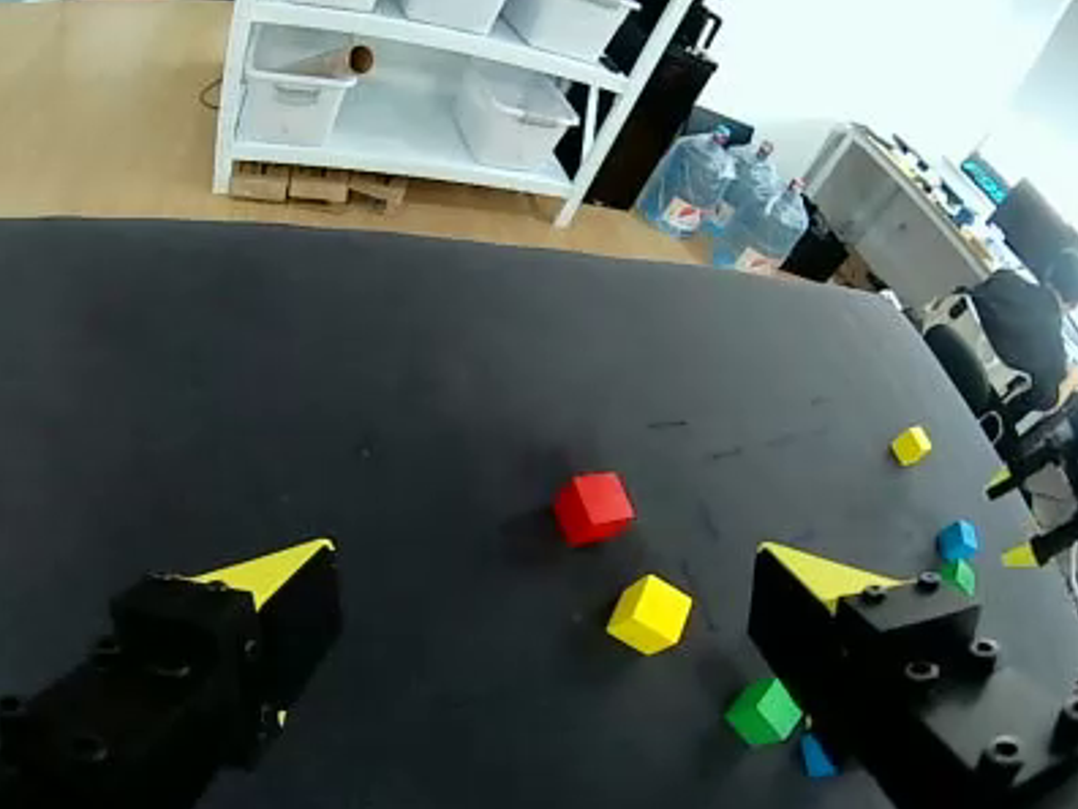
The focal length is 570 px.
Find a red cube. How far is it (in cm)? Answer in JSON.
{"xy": [592, 508], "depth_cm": 29.8}
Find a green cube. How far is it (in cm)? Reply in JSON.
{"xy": [763, 712], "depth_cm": 24.5}
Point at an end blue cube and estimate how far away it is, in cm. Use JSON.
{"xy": [956, 546], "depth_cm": 42.9}
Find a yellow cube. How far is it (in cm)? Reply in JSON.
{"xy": [654, 608], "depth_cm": 26.9}
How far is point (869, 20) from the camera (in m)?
1.962
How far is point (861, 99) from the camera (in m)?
2.272
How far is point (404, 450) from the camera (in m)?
0.307
